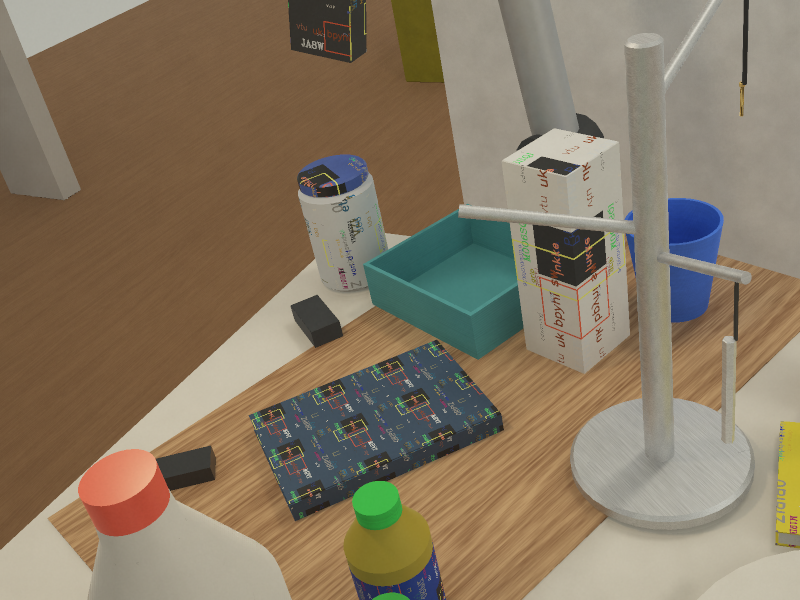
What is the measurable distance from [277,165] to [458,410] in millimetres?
2747

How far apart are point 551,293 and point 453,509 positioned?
0.213 m

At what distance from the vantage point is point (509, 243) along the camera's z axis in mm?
1007

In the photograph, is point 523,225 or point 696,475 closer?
point 696,475

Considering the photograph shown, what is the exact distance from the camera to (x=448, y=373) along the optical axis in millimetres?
838

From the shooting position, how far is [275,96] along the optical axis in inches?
160.89

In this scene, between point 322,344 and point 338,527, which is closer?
point 338,527

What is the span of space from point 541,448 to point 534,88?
1.241ft

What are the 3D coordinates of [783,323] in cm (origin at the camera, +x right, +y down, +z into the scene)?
(35.3, 2.2, 84.0)

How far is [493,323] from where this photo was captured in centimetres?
87.5

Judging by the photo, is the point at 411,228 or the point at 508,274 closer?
the point at 508,274

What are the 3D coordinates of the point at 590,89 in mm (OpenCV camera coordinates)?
(257, -284, 1231)

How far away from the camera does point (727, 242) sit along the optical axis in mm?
1255

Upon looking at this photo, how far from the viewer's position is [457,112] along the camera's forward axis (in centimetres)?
135.9

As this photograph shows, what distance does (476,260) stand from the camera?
40.44 inches

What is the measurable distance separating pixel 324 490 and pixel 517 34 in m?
0.485

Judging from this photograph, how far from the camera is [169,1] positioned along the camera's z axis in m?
6.097
